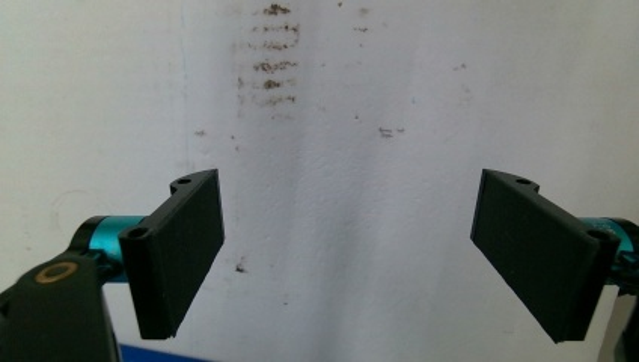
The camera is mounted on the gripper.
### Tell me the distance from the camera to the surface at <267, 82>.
21.4 centimetres

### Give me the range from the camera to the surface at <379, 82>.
20.5 centimetres

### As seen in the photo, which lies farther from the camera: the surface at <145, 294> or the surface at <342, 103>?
the surface at <342, 103>

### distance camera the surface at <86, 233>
7.9 centimetres

